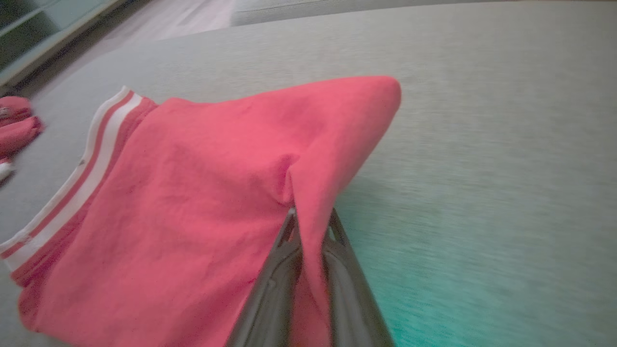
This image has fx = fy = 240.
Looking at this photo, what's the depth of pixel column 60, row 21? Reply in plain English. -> That's 147.8 cm.
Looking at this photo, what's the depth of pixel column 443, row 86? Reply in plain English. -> That's 16.8 cm.
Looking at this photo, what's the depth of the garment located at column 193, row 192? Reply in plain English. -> That's 12.4 cm.
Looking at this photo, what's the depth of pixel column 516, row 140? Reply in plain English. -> That's 13.3 cm.
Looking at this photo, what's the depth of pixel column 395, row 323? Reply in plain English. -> That's 10.4 cm.
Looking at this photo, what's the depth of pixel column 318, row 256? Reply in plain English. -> That's 8.0 cm.
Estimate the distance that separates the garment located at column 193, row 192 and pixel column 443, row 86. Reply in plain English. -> About 18.1 cm apart.
